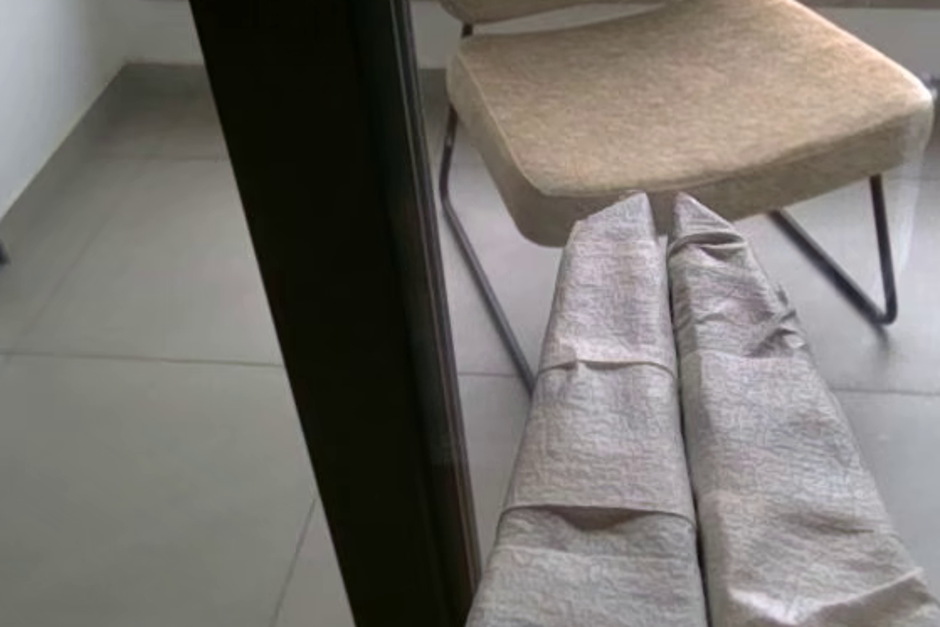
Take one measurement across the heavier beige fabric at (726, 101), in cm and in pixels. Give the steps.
Physical size: about 60.8 cm
Opposite edges: (483, 154), (897, 64)
Apparent size = sqrt((897 - 483)^2 + (154 - 64)^2) = 424 px
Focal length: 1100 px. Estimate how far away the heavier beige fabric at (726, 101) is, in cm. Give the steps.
Depth = focal length * physical size / apparent size = 1100 * 60.8 / 424 = 157.7 cm
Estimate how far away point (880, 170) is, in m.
1.494
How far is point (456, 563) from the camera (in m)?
0.839
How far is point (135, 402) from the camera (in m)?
1.661
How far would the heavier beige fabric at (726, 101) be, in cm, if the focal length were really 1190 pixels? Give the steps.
Depth = focal length * physical size / apparent size = 1190 * 60.8 / 424 = 170.6 cm
